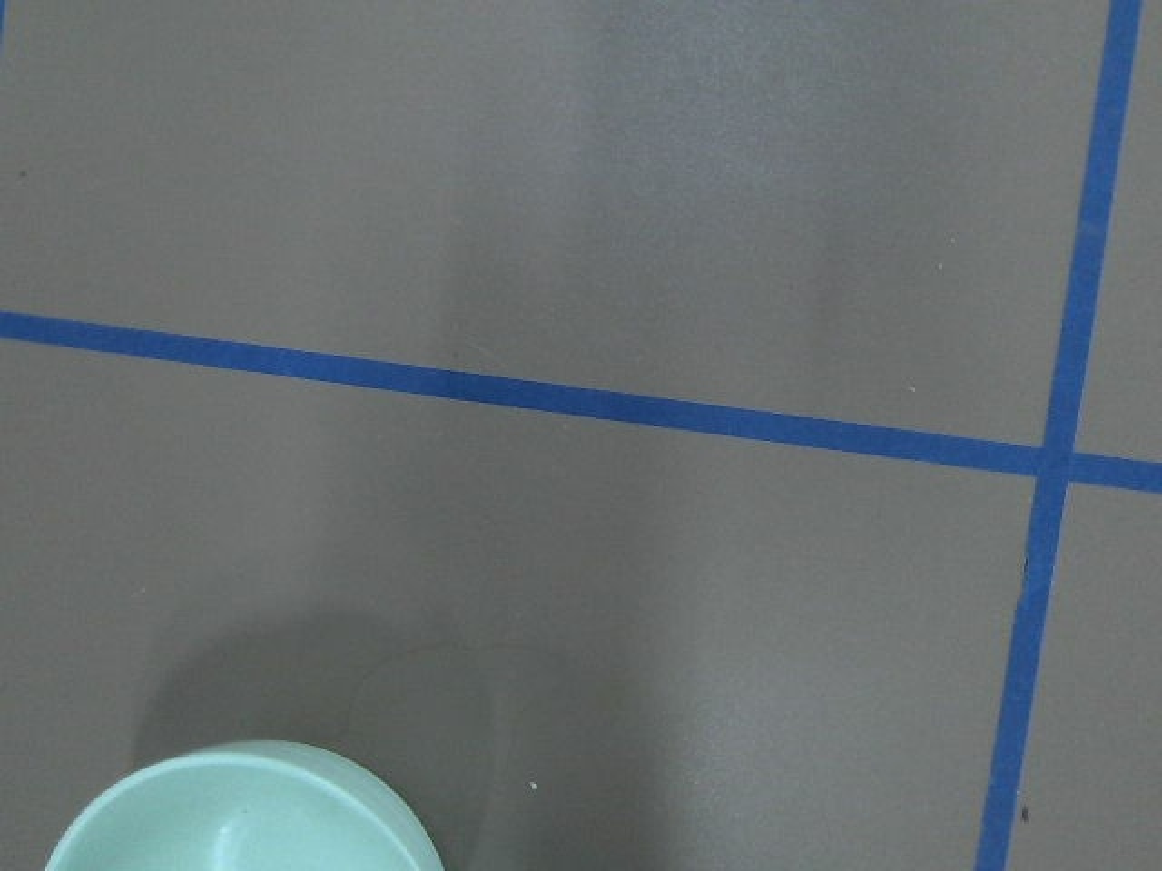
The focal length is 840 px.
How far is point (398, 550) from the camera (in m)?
0.302
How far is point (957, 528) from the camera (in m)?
0.284
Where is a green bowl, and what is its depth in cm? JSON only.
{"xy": [256, 806], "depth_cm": 30.0}
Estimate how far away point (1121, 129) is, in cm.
27.6
